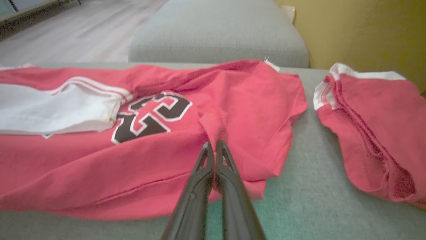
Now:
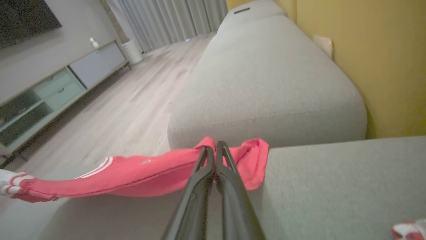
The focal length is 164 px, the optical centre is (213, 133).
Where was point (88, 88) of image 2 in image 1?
[19, 10]
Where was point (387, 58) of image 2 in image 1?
[332, 16]
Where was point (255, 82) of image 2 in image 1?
[227, 19]
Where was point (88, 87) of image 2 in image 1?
[19, 9]
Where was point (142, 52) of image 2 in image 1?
out of view
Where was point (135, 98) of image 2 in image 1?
[84, 35]
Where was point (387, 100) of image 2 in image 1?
[324, 52]
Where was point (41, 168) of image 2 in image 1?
out of view
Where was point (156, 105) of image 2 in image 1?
[111, 46]
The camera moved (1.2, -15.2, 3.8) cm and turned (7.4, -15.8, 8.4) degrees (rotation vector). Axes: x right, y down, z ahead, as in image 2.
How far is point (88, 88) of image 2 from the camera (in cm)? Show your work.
Same point in image 1: (19, 10)
Lens distortion: too large to triangulate
Depth ≈ 204.0 cm
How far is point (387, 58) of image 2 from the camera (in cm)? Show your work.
Same point in image 1: (332, 16)
Lens distortion: too large to triangulate
Depth ≈ 32.1 cm
